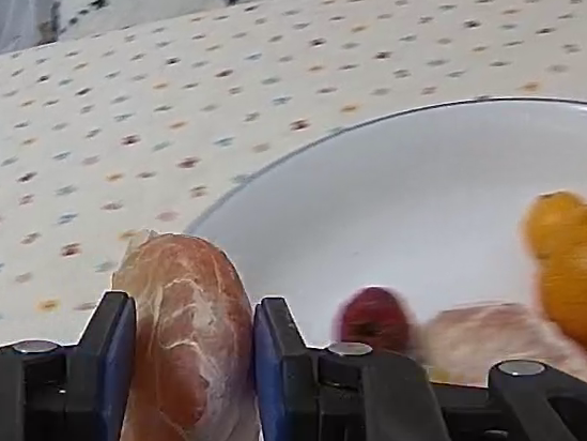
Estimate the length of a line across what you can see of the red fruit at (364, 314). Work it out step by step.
True size ≈ 2.2 cm
Edges: (340, 310), (410, 323)
Size in the image = sqrt((410 - 340)^2 + (323 - 310)^2) = 71 px
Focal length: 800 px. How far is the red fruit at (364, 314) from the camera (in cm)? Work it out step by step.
Distance from the camera = focal length * true size / size in the image = 800 * 2.2 / 71 = 24.8 cm
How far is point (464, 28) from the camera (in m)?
0.43
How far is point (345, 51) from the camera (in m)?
0.44
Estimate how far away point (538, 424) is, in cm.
7.6
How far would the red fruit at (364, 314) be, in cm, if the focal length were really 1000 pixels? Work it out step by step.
Distance from the camera = focal length * true size / size in the image = 1000 * 2.2 / 71 = 31.0 cm
